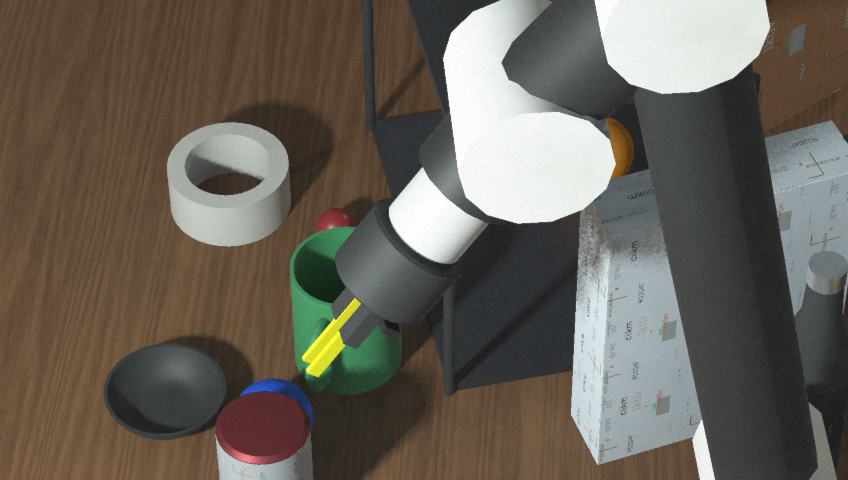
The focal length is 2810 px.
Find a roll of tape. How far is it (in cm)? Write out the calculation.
Location: (235, 210)
Edge pixels: (169, 188), (289, 180)
Size in pixels = √((289 − 169)² + (188 − 180)²) = 120 px
Actual size ≈ 10.5 cm
Distance from the camera = focal length × actual size / size in pixels = 2810 × 10.5 / 120 = 245.9 cm
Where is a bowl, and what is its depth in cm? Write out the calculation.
Location: (164, 391)
Edge pixels: (103, 391), (225, 391)
Size in pixels = 225 − 103 = 122 px
Actual size ≈ 10.1 cm
Distance from the camera = focal length × actual size / size in pixels = 2810 × 10.1 / 122 = 232.6 cm
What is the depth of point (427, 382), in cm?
235.8
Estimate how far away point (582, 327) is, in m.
2.233
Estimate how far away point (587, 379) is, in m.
2.258
